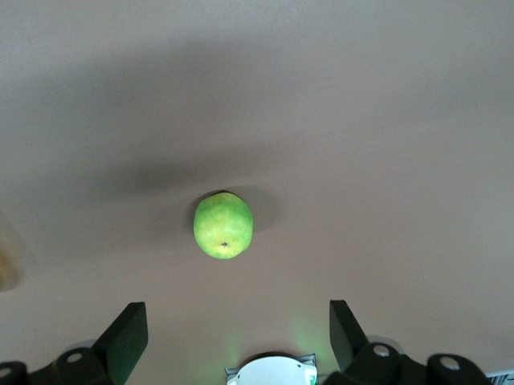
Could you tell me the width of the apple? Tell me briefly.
The apple measures 7.8 cm across.
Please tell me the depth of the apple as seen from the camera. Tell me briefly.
The camera is separated from the apple by 37.7 cm.
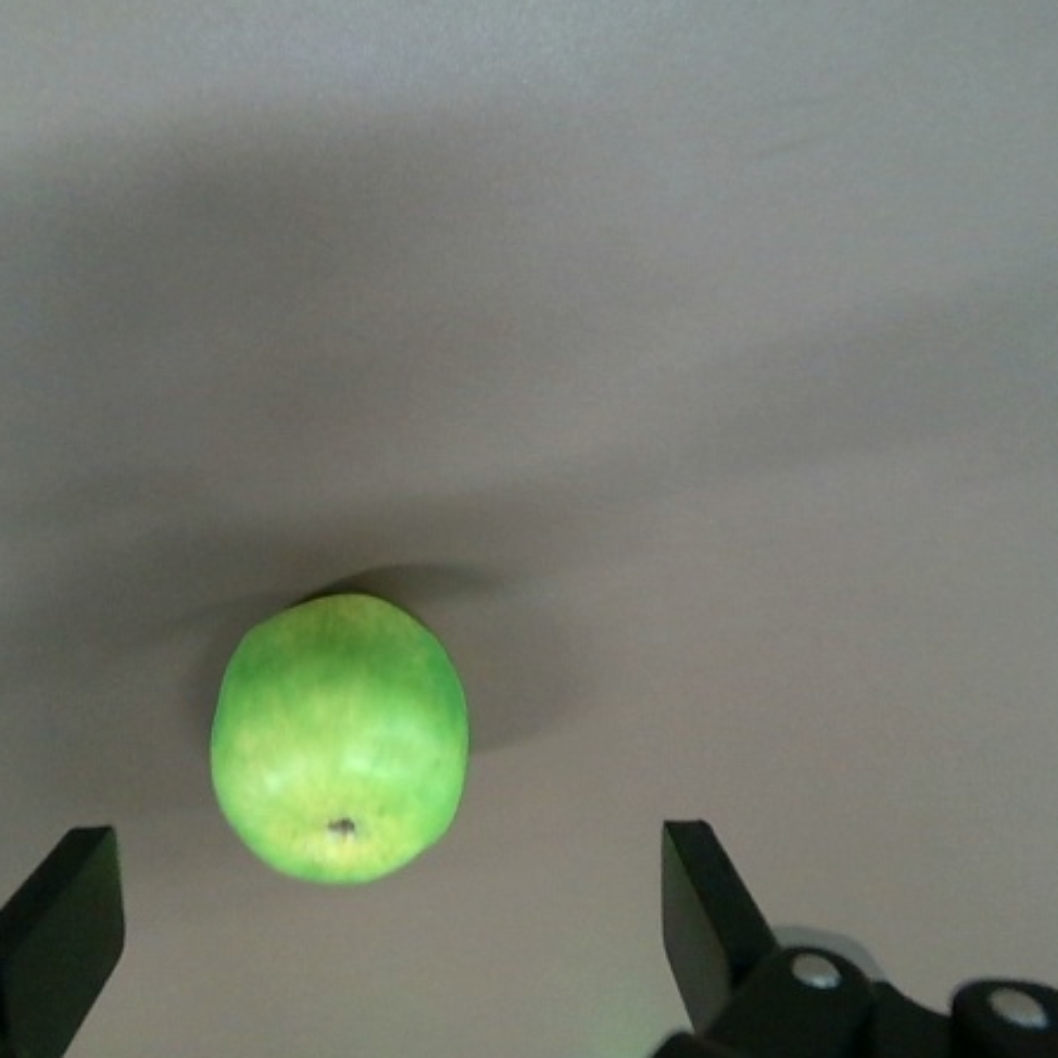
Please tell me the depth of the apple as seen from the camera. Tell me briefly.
The camera is separated from the apple by 25.2 cm.
